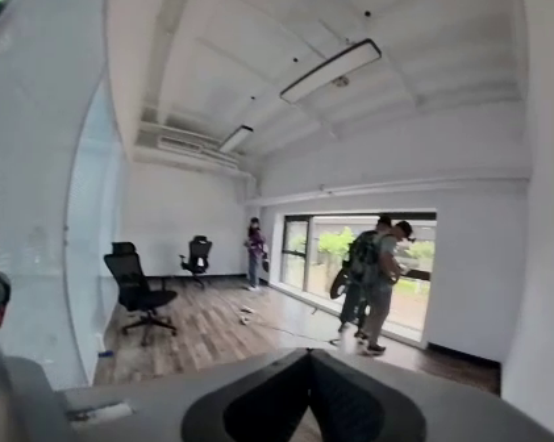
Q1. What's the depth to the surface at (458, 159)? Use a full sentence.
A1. In camera coordinates, the surface at (458, 159) has a depth of 170.4 cm.

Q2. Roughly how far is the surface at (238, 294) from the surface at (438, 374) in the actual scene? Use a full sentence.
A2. The surface at (238, 294) and the surface at (438, 374) are 341.1 cm apart.

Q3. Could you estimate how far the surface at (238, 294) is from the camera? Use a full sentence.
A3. The surface at (238, 294) is at a depth of 370.4 cm.

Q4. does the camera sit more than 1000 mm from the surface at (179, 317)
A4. yes

